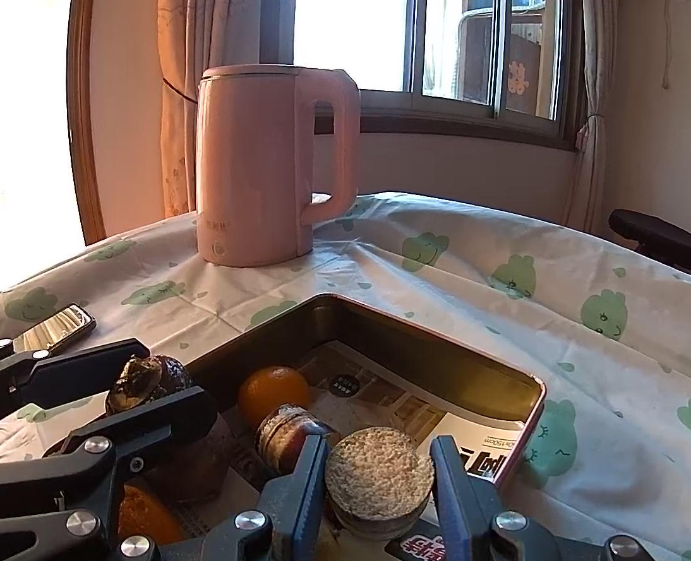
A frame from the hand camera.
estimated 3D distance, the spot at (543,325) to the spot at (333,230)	264 millimetres.
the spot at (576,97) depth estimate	1754 millimetres.
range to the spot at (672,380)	220 millimetres.
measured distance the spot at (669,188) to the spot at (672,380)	2257 millimetres.
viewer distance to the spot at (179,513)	145 millimetres.
